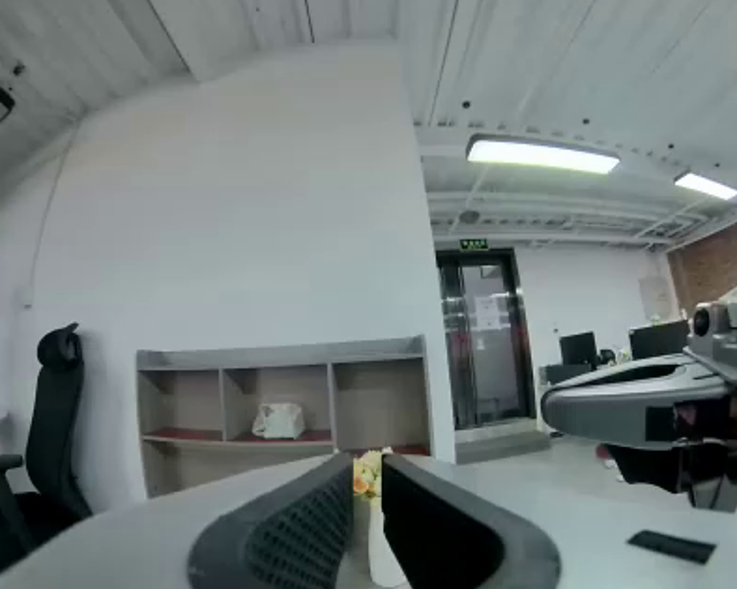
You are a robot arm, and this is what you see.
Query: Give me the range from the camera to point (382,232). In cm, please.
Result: 93.6 centimetres
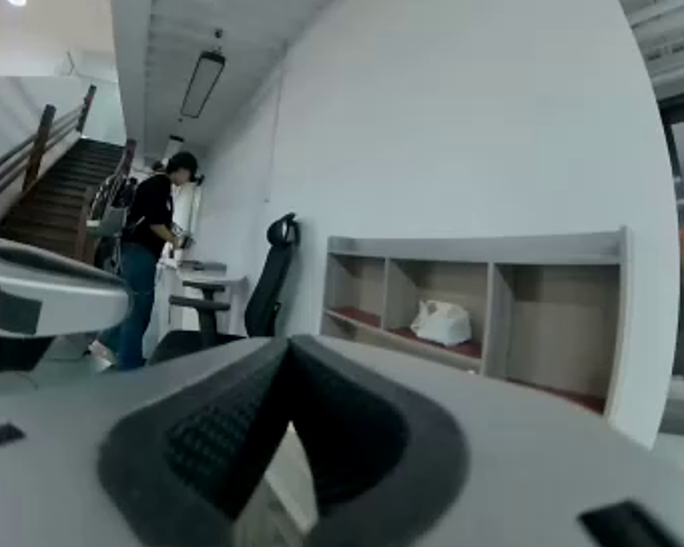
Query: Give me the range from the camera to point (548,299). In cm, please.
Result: 64.2 centimetres
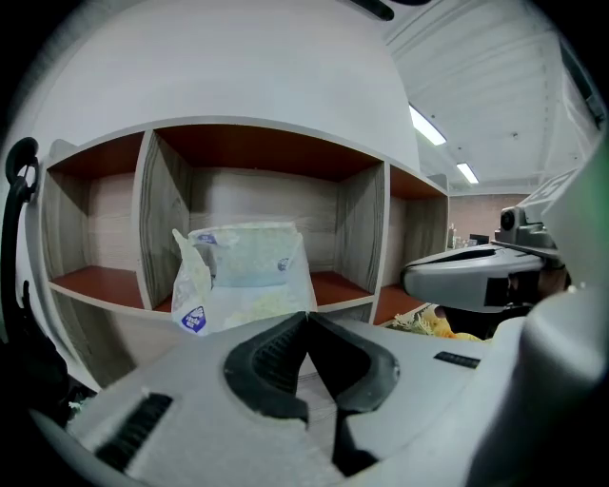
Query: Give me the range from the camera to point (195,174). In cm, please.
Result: 21.1 centimetres
